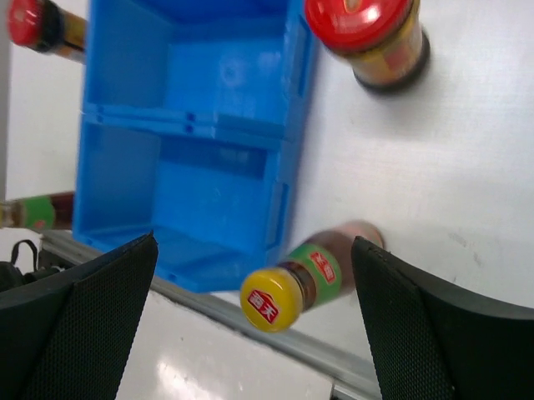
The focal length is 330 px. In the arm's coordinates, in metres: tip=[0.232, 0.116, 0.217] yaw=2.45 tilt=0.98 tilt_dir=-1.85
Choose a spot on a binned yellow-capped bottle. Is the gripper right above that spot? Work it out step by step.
Binned yellow-capped bottle: at (314, 275)
Going straight down, the gripper lands at: (367, 218)
Gap right in the picture ≈ 0.008 m (measured parallel to the ground, though from here the point appears left of the landing spot)
Gap up in the picture ≈ -0.024 m
Picture right, in the arm's axes = (cos(yaw), sin(yaw)) = (cos(2.45), sin(2.45)) = (-0.770, 0.638)
Picture up, in the arm's axes = (-sin(yaw), cos(yaw)) = (-0.638, -0.770)
Move = gap right * picture right + gap up * picture up = 0.008 * (-0.770, 0.638) + (-0.024) * (-0.638, -0.770) = (0.009, 0.024) m
Goal = tip + move = (0.232, 0.116) + (0.009, 0.024) = (0.241, 0.140) m
Distance to move = sqrt(0.009^2 + 0.024^2) = 0.026 m
Lined up (within 0.02 m)? 0.026 >= 0.02, so no
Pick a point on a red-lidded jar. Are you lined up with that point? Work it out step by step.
Red-lidded jar: at (377, 35)
Going straight down, the gripper lands at: (367, 218)
Gap right in the picture ≈ 0.036 m
Gap up in the picture ≈ 0.116 m
Picture right, in the arm's axes = (cos(yaw), sin(yaw)) = (cos(2.45), sin(2.45)) = (-0.770, 0.638)
Picture up, in the arm's axes = (-sin(yaw), cos(yaw)) = (-0.638, -0.770)
Move = gap right * picture right + gap up * picture up = 0.036 * (-0.770, 0.638) + 0.116 * (-0.638, -0.770) = (-0.102, -0.066) m
Goal = tip + move = (0.232, 0.116) + (-0.102, -0.066) = (0.130, 0.050) m
Distance to move = sqrt((-0.102)^2 + (-0.066)^2) = 0.121 m
Lined up (within 0.02 m)? 0.121 >= 0.02, so no
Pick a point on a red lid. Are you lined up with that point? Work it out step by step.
Red lid: at (345, 24)
Going straight down, the gripper lands at: (367, 218)
Gap right in the picture ≈ 0.019 m (measured parallel to the ground, though from here the point appears left of the landing spot)
Gap up in the picture ≈ 0.125 m
Picture right, in the arm's axes = (cos(yaw), sin(yaw)) = (cos(2.45), sin(2.45)) = (-0.770, 0.638)
Picture up, in the arm's axes = (-sin(yaw), cos(yaw)) = (-0.638, -0.770)
Move = gap right * picture right + gap up * picture up = 0.019 * (-0.770, 0.638) + 0.125 * (-0.638, -0.770) = (-0.094, -0.084) m
Goal = tip + move = (0.232, 0.116) + (-0.094, -0.084) = (0.138, 0.032) m
Distance to move = sqrt((-0.094)^2 + (-0.084)^2) = 0.126 m
Lined up (within 0.02 m)? 0.126 >= 0.02, so no
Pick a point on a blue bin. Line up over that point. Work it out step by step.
Blue bin: at (197, 87)
Going straight down, the gripper lands at: (367, 218)
Gap right in the picture ≈ -0.221 m
Gap up in the picture ≈ 0.164 m
Picture right, in the arm's axes = (cos(yaw), sin(yaw)) = (cos(2.45), sin(2.45)) = (-0.770, 0.638)
Picture up, in the arm's axes = (-sin(yaw), cos(yaw)) = (-0.638, -0.770)
Move = gap right * picture right + gap up * picture up = -0.221 * (-0.770, 0.638) + 0.164 * (-0.638, -0.770) = (0.066, -0.267) m
Goal = tip + move = (0.232, 0.116) + (0.066, -0.267) = (0.298, -0.151) m
Distance to move = sqrt(0.066^2 + (-0.267)^2) = 0.275 m
Lined up before the move (within 0.02 m)? 0.275 >= 0.02, so no
